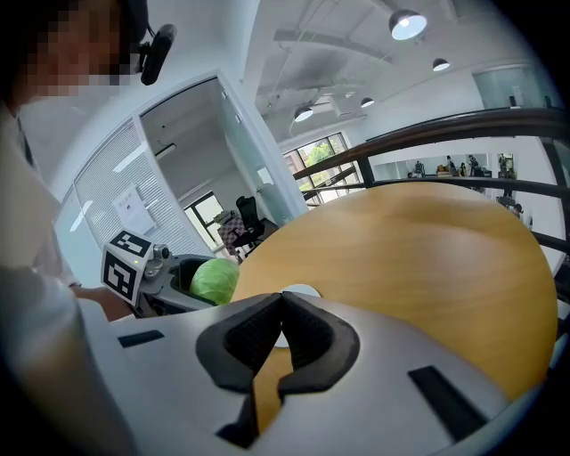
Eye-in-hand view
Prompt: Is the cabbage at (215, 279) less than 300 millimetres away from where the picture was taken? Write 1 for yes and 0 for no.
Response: 1

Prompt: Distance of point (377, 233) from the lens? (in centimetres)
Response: 34.3 centimetres

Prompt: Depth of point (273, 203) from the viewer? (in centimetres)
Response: 166.1 centimetres

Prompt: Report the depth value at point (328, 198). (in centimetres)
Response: 487.5 centimetres

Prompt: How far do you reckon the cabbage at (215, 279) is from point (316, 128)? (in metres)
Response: 5.557 metres

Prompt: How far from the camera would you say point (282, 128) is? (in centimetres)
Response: 375.0 centimetres

